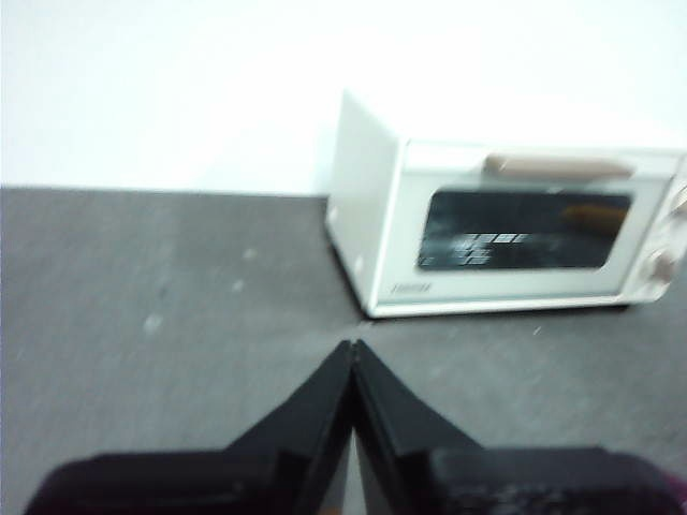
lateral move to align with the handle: right 0.152 m
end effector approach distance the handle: 0.309 m
